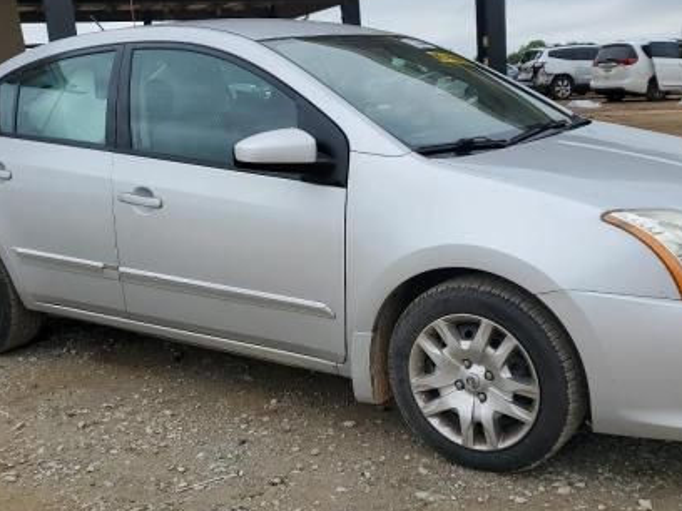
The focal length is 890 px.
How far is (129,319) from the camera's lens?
3.95 metres

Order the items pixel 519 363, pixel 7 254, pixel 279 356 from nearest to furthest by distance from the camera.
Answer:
pixel 519 363
pixel 279 356
pixel 7 254

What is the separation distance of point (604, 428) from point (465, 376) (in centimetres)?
48

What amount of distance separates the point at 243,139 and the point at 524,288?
1261 mm

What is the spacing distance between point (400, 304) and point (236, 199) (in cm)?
75

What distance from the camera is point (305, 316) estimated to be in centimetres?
333

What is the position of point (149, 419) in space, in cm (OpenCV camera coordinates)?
(-80, 69, 373)

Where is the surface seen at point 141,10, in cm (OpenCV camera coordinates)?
(-581, -711, 2654)

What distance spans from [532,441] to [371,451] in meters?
0.67

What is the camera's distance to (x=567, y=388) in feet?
9.19

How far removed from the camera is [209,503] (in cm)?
302

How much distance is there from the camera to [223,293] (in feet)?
11.5

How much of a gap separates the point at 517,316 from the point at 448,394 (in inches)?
16.4

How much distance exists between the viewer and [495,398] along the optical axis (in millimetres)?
2963

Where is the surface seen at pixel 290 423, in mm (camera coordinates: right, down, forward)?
(-207, 683, 3610)

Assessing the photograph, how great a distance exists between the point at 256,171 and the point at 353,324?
0.69 meters

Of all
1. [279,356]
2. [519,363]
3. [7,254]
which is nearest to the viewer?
[519,363]

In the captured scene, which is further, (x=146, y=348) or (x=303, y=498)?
(x=146, y=348)

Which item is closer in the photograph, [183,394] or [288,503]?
[288,503]

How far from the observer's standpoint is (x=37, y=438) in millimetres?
3619

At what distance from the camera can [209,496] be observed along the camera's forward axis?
3.06 meters

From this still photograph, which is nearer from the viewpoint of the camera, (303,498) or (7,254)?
(303,498)

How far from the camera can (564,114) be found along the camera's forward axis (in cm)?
409
